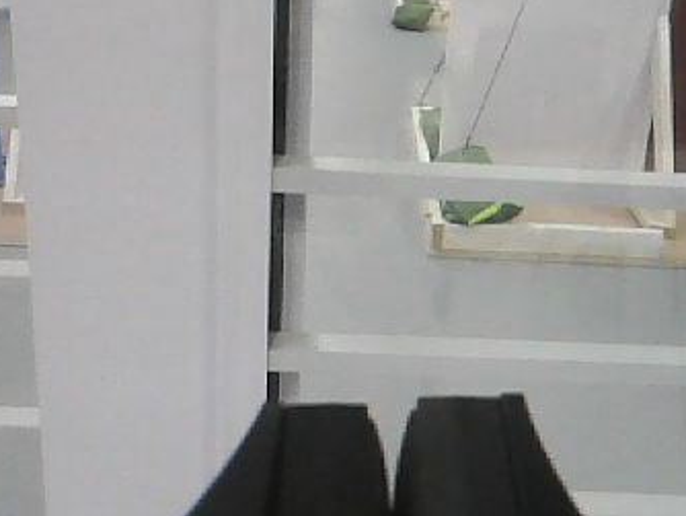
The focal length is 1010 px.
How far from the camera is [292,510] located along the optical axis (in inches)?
3.77

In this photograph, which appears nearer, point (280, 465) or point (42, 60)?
point (280, 465)

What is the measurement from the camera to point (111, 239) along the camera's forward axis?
1.083 feet

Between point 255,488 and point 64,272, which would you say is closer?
point 255,488

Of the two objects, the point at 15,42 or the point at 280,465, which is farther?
the point at 15,42

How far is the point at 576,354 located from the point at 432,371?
5.6cm

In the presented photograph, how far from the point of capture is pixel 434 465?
3.92 inches

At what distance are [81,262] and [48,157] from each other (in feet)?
0.120

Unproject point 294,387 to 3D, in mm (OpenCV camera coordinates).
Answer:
(-20, 54, 422)

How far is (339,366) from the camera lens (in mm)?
413

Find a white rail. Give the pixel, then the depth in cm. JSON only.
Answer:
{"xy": [311, 177], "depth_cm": 38.6}

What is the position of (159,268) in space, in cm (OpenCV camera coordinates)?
(-6.0, 0.3, 33.3)

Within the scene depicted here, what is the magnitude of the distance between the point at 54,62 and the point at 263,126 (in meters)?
0.065

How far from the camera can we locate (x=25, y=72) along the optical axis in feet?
1.017

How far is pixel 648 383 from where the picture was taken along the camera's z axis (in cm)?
38.1

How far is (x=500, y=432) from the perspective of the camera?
0.104 meters

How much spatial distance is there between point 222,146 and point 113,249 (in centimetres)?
5.0

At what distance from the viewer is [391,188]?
38.9 centimetres
